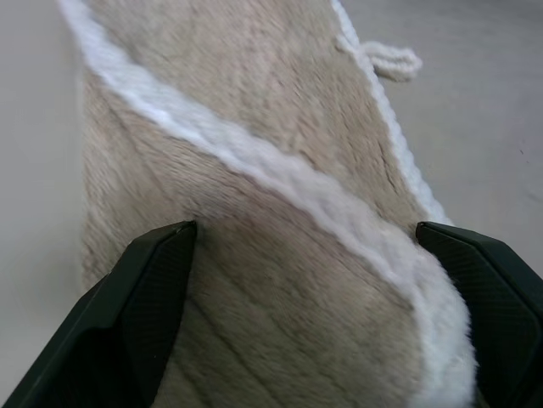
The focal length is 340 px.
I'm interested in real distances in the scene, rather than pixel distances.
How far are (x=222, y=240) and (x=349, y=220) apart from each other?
1.35 inches

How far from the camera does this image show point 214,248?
9.1 centimetres

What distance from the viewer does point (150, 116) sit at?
96 millimetres

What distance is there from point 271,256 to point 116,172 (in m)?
0.05

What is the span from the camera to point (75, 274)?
0.09 metres

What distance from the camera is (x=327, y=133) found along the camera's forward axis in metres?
0.10

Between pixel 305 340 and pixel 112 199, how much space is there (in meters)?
0.07

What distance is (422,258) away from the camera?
8.1 cm

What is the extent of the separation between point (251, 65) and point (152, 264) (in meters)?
0.07

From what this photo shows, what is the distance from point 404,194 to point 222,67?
0.07m

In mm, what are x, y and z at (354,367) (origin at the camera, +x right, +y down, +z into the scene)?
(18, 36, 72)

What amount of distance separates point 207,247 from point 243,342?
27 millimetres

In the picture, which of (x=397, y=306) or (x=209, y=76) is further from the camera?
(x=209, y=76)

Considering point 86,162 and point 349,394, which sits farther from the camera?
point 86,162

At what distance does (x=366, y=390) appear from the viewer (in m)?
0.07

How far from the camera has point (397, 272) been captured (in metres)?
0.08

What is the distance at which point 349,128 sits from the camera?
0.11m

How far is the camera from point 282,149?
96 millimetres

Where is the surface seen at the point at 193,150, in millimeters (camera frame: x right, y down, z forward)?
(-22, -15, 94)

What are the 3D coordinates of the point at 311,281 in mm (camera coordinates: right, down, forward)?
(10, 19, 81)
